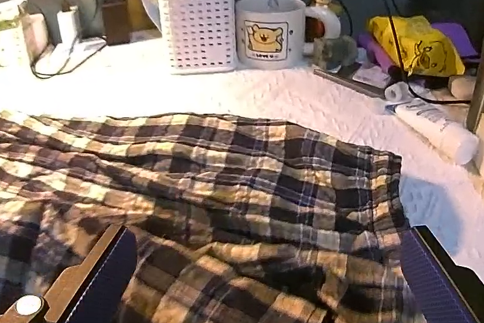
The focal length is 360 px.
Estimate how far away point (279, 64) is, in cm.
48.2
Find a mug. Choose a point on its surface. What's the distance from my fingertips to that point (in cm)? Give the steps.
Where the fingertips would meet: pixel (271, 231), depth ≈ 12.9 cm
Mug: pixel (270, 22), depth ≈ 45.0 cm
Forward = object depth − fingertip depth = 45.0 − 12.9 = 32.1 cm
Right of the fingertips ≈ 0.1 cm
Down from the fingertips ≈ -17.5 cm
Distance = √(forward² + right² + down²) = √(32.1² + 0.1² + (-17.5)²) = 36.6 cm
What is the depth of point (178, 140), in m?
0.32
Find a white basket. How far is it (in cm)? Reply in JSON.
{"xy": [198, 20], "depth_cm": 43.4}
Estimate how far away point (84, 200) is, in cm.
27.4
